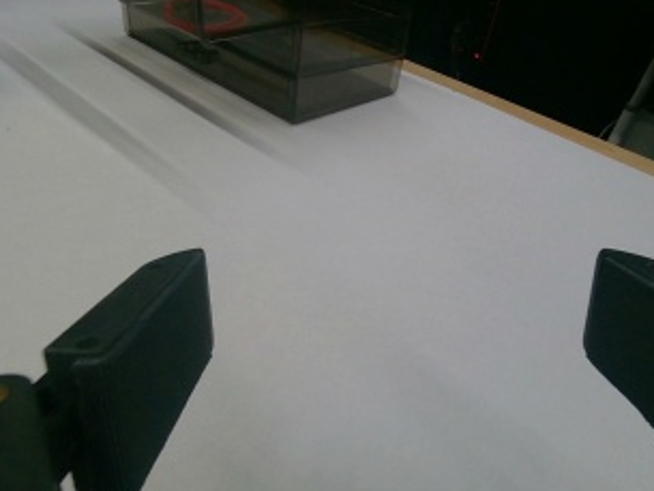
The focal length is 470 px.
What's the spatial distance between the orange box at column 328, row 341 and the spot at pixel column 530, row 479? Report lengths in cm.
No orange box in view.
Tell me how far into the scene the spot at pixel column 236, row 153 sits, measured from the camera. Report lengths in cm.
30.8cm.
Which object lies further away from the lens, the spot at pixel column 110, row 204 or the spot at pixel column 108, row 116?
The spot at pixel column 108, row 116.
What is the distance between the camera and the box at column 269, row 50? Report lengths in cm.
33.6cm.
